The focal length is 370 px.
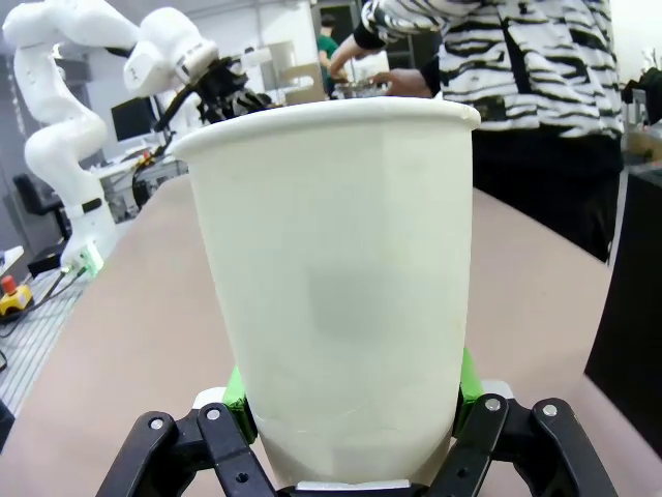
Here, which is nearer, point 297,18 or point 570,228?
point 570,228

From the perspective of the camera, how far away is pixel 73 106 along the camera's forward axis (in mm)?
702

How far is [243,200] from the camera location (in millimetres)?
72

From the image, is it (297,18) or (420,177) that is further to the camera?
(297,18)

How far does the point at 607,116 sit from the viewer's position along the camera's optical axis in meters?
0.411

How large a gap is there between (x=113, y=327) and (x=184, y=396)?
166 millimetres

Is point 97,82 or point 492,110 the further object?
point 97,82

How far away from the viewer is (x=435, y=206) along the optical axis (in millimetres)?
74

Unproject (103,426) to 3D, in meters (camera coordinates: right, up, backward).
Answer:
(-0.179, -0.133, -0.237)

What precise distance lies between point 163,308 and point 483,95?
0.518 metres

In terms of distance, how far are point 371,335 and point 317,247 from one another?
22mm

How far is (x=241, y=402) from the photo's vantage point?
107mm

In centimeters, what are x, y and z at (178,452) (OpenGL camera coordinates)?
(-4.3, -5.5, -8.9)

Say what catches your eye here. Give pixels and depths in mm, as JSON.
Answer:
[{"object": "cup", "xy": [341, 281], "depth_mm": 73}]

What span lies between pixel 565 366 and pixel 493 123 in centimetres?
39.4

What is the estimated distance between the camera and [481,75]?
486 mm

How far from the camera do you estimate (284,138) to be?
6.5cm

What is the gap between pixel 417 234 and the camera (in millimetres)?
73
